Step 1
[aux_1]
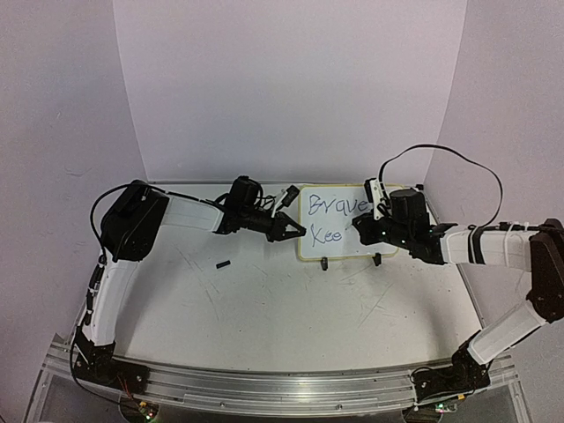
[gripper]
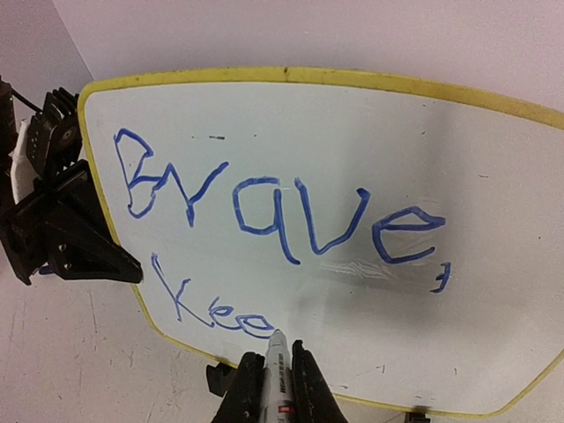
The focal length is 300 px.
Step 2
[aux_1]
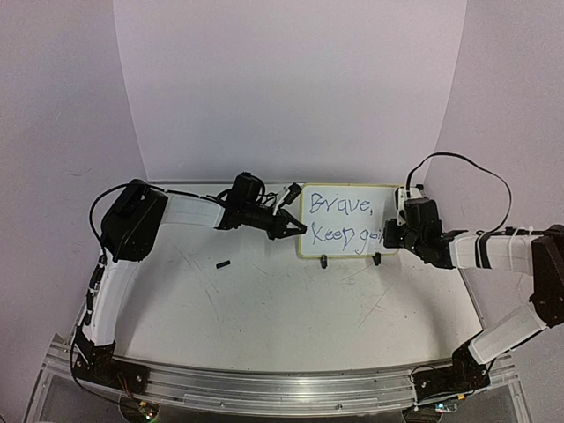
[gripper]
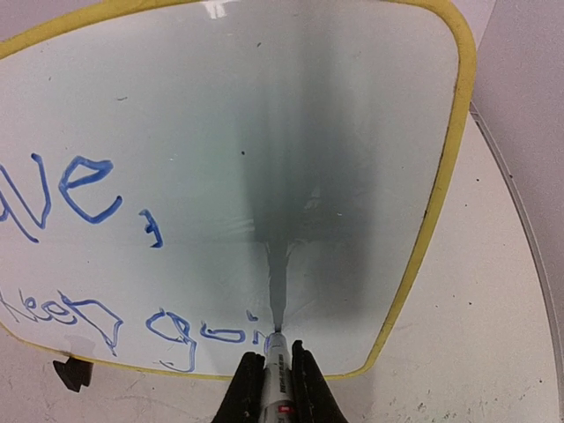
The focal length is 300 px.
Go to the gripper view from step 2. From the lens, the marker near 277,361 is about 8.4 cm away.
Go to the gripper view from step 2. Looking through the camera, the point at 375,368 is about 20.4 cm away.
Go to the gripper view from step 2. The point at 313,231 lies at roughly 10.6 cm from the camera.
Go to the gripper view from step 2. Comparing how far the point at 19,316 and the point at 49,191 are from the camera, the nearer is the point at 49,191.
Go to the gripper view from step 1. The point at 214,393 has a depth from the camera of 22.3 cm.
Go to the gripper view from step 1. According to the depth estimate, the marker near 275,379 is 7.7 cm from the camera.
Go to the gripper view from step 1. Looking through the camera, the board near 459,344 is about 12.7 cm away.
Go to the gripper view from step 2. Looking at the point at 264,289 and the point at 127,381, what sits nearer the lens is the point at 264,289.
